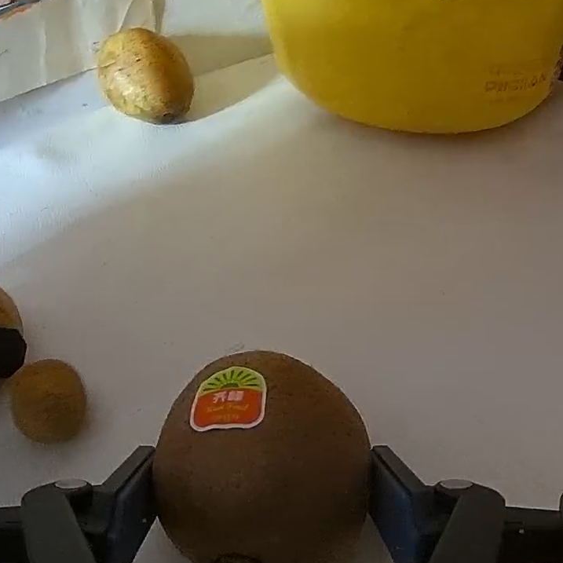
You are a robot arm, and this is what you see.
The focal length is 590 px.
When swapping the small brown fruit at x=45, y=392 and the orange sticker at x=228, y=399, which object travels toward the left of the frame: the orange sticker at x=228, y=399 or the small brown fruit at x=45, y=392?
the orange sticker
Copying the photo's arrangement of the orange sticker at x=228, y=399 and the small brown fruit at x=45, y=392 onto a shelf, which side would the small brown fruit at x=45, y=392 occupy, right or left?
left
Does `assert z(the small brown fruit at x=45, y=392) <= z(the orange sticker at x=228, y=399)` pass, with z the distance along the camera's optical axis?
no
